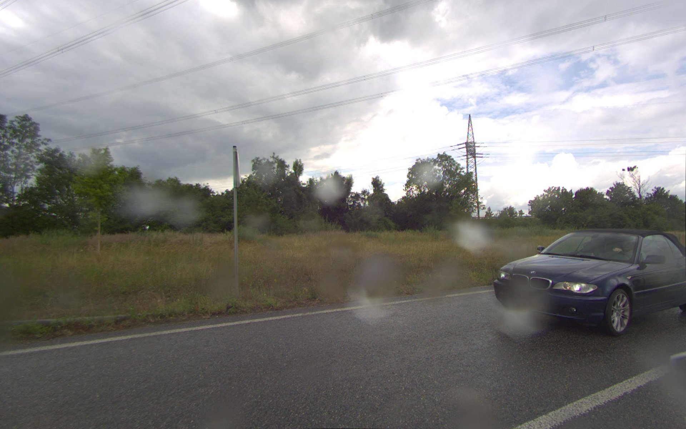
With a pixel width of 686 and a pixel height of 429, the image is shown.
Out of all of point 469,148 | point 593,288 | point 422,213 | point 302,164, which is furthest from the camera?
point 469,148

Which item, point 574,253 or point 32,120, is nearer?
point 574,253

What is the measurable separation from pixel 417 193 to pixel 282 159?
24561mm

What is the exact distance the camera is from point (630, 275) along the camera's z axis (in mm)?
5111

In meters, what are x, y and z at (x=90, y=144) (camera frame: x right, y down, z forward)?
(-10.04, -2.74, 13.85)

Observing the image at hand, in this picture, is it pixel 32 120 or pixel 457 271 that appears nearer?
pixel 457 271

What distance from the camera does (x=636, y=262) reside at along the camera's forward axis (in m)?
5.14

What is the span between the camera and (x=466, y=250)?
2065 cm

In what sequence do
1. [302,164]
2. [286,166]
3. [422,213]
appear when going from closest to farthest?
1. [286,166]
2. [302,164]
3. [422,213]

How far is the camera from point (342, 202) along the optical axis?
48.4 m

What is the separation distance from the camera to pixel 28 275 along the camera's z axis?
884 centimetres

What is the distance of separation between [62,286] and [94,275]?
2.95 ft

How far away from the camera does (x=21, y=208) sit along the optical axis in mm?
26470

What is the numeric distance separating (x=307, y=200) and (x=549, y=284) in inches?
1634

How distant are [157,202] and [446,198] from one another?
41.7m

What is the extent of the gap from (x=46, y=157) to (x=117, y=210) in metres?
6.10

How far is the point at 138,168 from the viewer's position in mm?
40659

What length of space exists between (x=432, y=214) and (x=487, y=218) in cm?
1624

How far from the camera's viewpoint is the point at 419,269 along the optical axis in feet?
37.3

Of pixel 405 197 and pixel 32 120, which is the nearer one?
pixel 32 120

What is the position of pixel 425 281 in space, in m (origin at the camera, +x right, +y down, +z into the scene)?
(2.03, 1.56, 8.92)

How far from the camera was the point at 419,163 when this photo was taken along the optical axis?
55.8 metres

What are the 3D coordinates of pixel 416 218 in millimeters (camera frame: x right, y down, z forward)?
(11855, 195, 59194)
